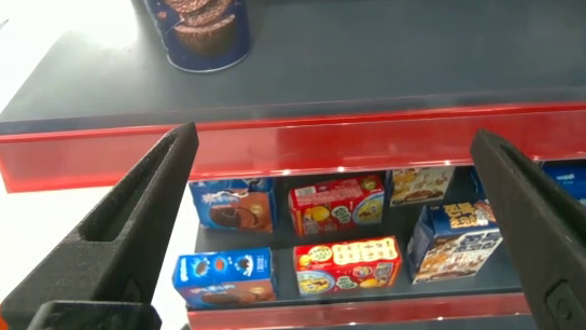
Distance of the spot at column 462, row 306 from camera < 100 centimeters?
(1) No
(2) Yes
2
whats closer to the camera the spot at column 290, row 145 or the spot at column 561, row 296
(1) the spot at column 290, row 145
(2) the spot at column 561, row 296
2
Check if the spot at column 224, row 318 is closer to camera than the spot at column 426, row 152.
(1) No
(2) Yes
1
